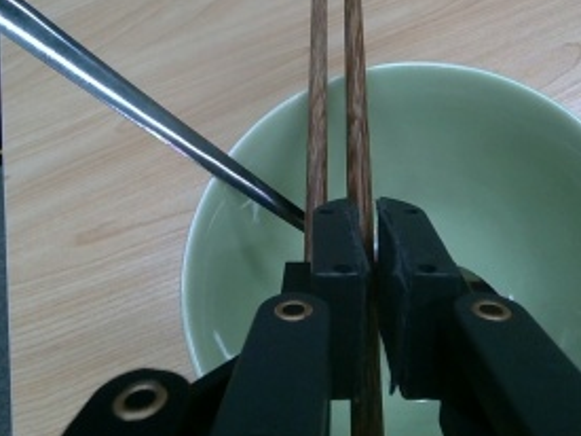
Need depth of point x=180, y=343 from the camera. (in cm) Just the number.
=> 19.4
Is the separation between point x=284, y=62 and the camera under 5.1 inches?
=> Nope.
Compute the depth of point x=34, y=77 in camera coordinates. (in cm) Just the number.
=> 27.9
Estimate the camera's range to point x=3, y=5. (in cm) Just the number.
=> 11.4
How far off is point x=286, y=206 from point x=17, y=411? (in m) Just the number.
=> 0.152
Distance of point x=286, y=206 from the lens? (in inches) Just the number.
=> 5.6
